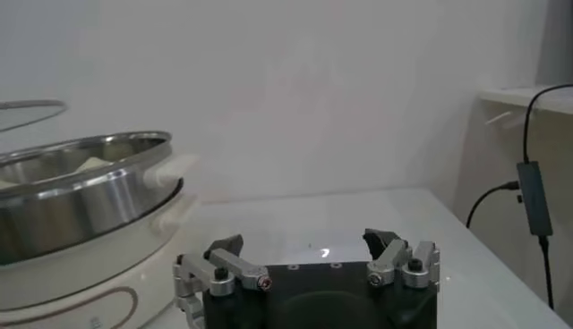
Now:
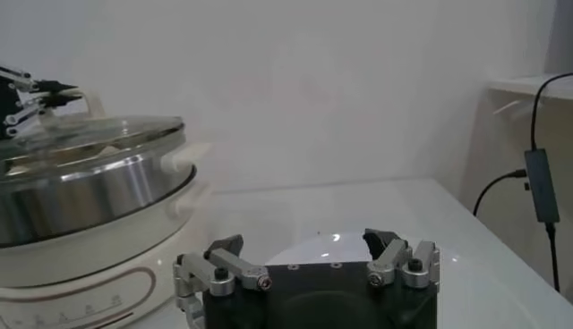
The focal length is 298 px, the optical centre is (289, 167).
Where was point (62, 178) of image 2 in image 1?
[38, 195]
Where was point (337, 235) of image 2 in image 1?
[326, 250]
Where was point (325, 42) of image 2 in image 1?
[317, 52]
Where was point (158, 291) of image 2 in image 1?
[141, 310]
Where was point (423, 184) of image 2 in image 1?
[417, 195]
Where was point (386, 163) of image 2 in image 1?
[379, 173]
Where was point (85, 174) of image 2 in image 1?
[64, 191]
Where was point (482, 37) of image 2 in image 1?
[473, 48]
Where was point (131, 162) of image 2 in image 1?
[113, 177]
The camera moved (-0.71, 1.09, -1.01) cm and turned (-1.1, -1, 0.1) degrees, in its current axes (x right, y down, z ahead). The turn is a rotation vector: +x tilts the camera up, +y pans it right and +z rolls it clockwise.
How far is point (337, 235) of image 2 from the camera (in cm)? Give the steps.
In image 1: (326, 250)
Lens distortion: small
With the camera's turn undone = (326, 250) rotated by (1.1, 1, -0.1) degrees = (331, 244)
Disparity in y = 244 - 235 = 9 px, too small to triangulate
Depth ≈ 49.4 cm
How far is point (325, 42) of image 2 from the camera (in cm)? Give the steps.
In image 1: (317, 52)
Lens distortion: small
With the camera's turn undone = (317, 52) rotated by (1.1, 1, -0.1) degrees = (322, 45)
Disparity in x = 322 - 325 = -3 px, too small to triangulate
Depth ≈ 60.8 cm
